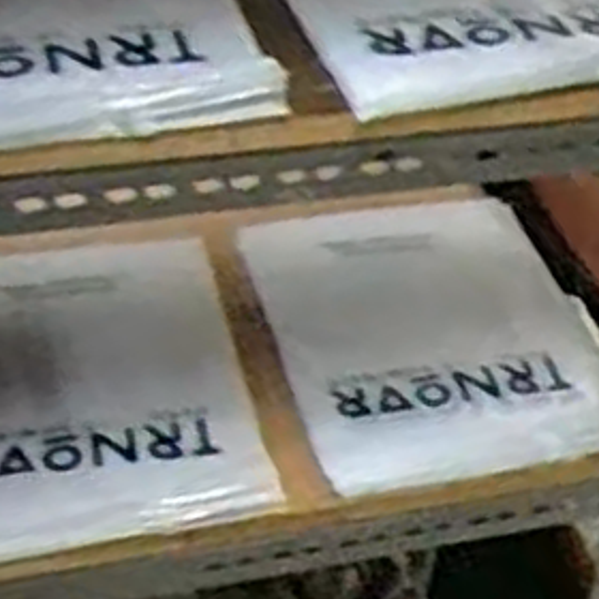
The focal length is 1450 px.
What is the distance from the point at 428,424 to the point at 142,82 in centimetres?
39.8

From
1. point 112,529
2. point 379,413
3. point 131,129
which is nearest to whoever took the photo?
point 131,129

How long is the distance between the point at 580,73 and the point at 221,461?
1.258ft

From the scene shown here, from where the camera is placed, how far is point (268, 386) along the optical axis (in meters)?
1.15

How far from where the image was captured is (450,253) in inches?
51.80

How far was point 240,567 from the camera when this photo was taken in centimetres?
103.2

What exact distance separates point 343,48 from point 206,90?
0.09 metres

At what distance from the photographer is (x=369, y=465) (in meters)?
1.07

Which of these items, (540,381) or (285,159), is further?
(540,381)

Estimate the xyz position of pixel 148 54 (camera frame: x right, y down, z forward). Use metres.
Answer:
(-0.089, -0.145, 0.871)

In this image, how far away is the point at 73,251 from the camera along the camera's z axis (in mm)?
1222

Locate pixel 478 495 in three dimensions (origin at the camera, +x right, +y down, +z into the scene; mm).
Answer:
(131, 144, 1059)

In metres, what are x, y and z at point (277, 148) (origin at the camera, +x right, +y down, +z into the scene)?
(-0.013, -0.086, 0.834)

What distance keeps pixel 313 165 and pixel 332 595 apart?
0.52 metres

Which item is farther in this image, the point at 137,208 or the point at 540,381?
the point at 540,381

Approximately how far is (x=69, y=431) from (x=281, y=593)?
27.5 cm

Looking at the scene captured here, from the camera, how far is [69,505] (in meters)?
1.02

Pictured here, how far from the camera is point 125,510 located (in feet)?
3.33

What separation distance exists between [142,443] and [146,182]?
11.96 inches

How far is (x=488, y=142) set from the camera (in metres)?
0.87

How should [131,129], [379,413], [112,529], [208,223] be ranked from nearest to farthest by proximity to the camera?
[131,129] < [112,529] < [379,413] < [208,223]

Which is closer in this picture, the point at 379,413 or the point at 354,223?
the point at 379,413

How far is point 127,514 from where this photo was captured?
1.01 m
